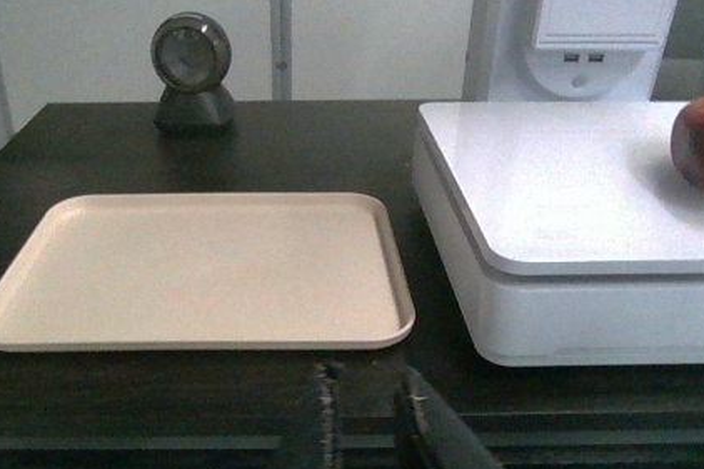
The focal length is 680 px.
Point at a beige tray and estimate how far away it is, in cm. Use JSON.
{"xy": [237, 269], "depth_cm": 54.0}
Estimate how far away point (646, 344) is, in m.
0.399
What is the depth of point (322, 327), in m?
0.469
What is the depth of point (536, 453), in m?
0.398
